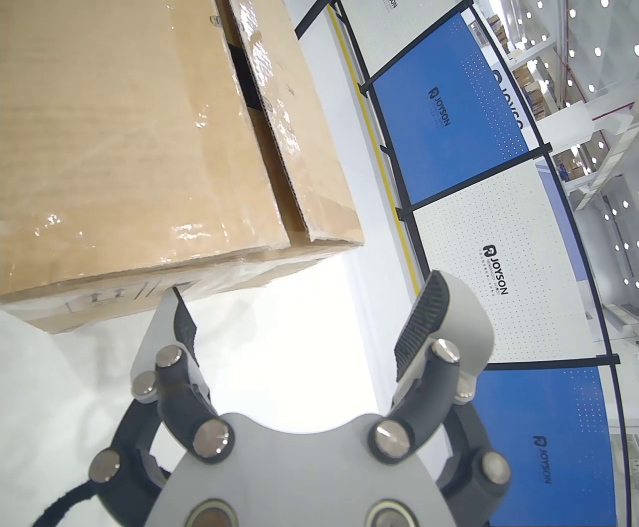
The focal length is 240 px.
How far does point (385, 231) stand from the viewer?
2.065 meters

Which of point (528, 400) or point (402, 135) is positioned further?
point (402, 135)

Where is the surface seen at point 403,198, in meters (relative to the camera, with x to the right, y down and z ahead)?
(0.917, -0.641, 2.374)

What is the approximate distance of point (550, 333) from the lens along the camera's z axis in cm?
161.5

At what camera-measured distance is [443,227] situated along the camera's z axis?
213.4cm

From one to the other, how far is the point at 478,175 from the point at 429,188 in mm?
401

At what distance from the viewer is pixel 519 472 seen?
166.8cm

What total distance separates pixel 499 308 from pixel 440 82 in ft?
6.452

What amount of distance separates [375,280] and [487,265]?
97.2cm

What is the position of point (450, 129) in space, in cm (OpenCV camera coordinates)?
(119.6, -116.2, 199.3)

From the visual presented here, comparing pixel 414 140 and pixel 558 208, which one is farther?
pixel 414 140

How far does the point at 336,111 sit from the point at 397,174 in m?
0.854

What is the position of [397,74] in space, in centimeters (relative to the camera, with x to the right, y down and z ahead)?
(84.4, -184.3, 223.4)

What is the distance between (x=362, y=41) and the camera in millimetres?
2423

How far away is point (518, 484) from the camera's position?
5.452 ft

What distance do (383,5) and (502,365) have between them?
11.413 feet

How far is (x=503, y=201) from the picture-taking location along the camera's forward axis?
5.866 ft

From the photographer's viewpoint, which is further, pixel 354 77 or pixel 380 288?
pixel 354 77

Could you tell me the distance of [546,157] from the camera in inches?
61.51

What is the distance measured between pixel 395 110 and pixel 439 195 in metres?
0.967

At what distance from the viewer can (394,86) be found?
2269 mm
